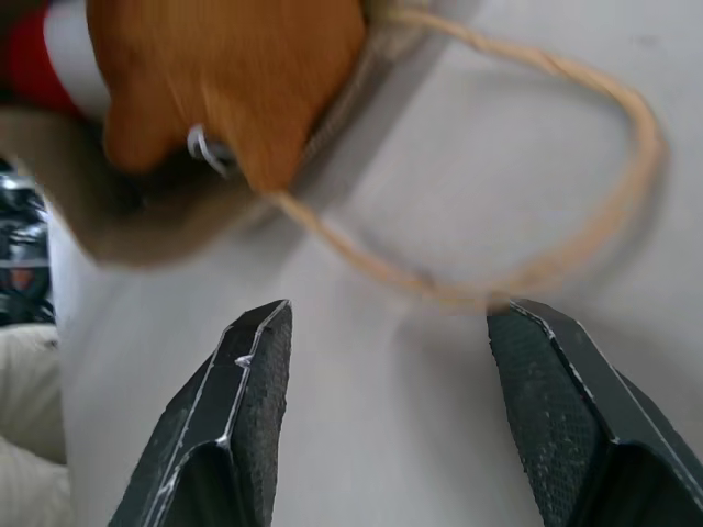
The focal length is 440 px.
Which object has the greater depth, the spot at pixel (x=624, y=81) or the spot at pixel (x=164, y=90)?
spot at pixel (x=164, y=90)
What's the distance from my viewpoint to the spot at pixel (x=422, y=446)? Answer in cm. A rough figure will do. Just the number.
10
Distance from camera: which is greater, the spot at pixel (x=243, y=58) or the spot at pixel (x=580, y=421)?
spot at pixel (x=243, y=58)
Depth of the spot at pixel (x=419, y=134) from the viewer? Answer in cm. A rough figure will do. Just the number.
14
